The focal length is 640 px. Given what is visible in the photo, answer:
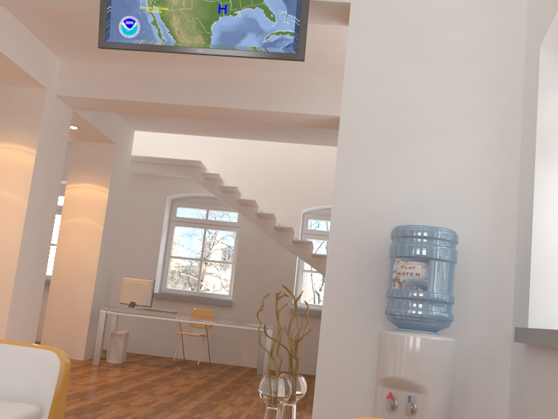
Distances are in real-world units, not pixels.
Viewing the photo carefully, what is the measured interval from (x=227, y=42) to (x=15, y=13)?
2.82 metres

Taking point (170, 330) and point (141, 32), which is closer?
point (141, 32)

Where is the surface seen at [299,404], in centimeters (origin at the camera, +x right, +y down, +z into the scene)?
(21, 203, 665)

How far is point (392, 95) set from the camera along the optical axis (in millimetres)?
4084

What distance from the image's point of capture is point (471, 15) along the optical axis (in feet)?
13.6

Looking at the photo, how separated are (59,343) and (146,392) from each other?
2.72 metres

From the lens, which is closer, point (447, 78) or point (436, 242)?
point (436, 242)

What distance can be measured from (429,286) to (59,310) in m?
6.46

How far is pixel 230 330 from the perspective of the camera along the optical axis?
10269mm

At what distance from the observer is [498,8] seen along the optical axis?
4.13 m

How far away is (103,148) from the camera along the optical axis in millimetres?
8920

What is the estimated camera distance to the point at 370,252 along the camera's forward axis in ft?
12.9

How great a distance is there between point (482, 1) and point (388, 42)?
2.14 feet

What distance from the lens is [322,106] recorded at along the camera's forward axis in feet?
21.8

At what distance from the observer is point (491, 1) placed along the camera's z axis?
414 cm

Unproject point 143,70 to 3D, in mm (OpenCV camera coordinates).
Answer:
(-1469, -1516, 6883)

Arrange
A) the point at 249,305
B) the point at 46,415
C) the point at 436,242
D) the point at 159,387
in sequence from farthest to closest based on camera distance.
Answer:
the point at 249,305 > the point at 159,387 > the point at 436,242 > the point at 46,415

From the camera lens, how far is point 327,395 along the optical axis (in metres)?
3.82

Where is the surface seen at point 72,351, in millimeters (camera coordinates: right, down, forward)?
(-2765, 1907, 8484)

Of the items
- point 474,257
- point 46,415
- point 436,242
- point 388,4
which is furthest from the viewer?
point 388,4

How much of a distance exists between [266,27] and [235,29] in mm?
198

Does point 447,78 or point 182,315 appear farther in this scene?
point 182,315

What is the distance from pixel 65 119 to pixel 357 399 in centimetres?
500
